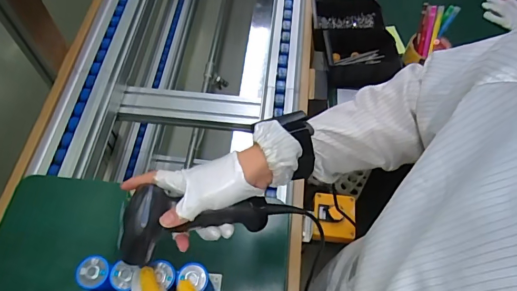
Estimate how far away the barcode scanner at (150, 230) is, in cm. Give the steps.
Edges: (118, 245), (266, 201)
Physical size ~ 17.1 cm
Size in pixels = sqrt((266 - 118)**2 + (245 - 201)**2) = 154 px
Focal length ~ 390 px
Distance = focal length * physical size / size in pixels = 390 * 17.1 / 154 = 43.3 cm
